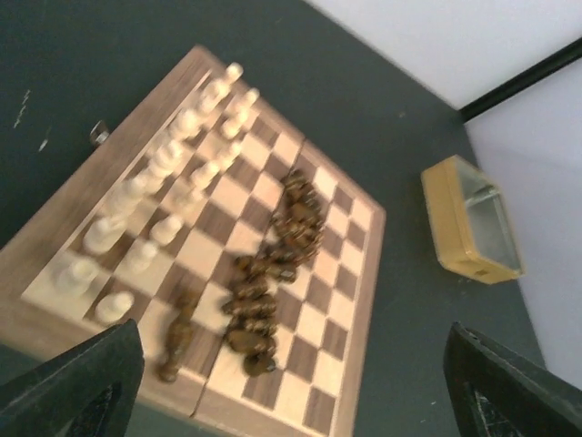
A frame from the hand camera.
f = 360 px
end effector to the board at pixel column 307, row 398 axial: 12.3 cm
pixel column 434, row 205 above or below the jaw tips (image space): above
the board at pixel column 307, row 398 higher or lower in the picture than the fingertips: lower
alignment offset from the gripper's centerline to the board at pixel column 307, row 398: right 1.0 cm, then down 18.0 cm
